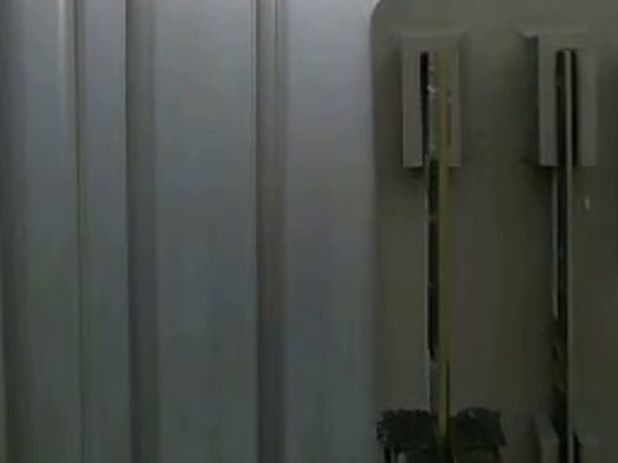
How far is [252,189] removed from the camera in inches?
11.40

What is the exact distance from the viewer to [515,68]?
26.8 centimetres

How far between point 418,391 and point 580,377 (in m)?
0.048

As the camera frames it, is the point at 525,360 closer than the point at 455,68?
No

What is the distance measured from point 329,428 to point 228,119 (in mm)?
99

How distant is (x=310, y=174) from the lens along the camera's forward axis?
28.6 cm

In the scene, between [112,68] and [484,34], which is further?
[112,68]

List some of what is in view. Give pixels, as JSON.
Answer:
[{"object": "ram", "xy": [433, 249]}]

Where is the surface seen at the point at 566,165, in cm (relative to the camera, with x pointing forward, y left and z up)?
(24.8, -6.8, 1.8)

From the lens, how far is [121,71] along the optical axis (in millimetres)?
289

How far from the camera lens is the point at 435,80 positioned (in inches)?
9.89

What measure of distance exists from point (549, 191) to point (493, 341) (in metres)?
0.047

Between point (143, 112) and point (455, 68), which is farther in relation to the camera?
point (143, 112)

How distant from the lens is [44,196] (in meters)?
0.298

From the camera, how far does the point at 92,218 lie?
29.7cm

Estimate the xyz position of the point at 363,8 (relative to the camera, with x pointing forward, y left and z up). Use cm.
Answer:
(27.8, -1.6, 6.6)

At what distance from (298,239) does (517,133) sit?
73 mm

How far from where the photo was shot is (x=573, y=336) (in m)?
0.275
